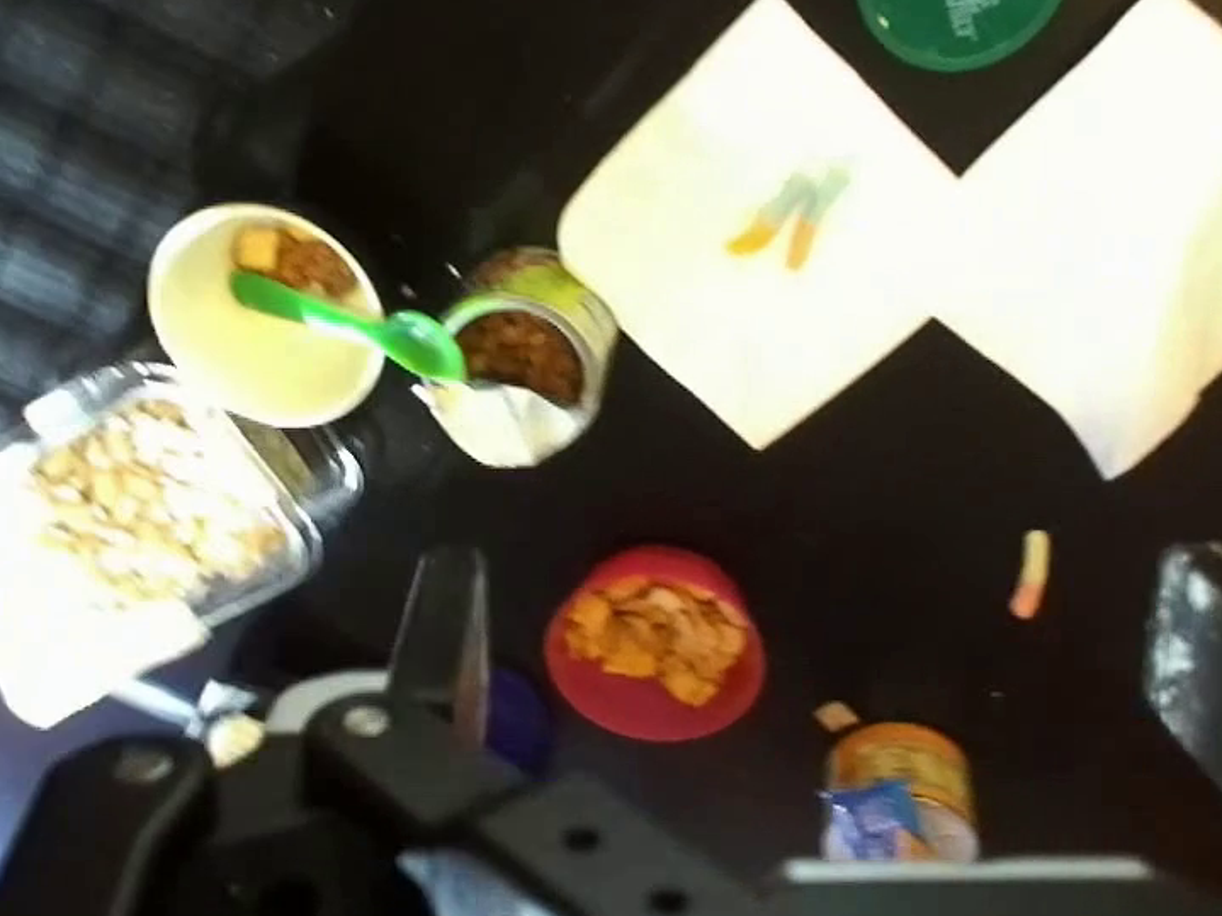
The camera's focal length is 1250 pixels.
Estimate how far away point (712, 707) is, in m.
0.722
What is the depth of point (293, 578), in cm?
69.7
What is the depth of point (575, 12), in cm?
56.8
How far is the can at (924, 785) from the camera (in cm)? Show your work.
Actual span ≈ 8.9 cm
Edge pixels: (843, 735), (976, 818)
Span in the image = √((976 − 843)² + (818 − 735)²) = 157 px
Depth = focal length × actual span ÷ span in the image = 1250 × 8.9 ÷ 157 = 70.9 cm
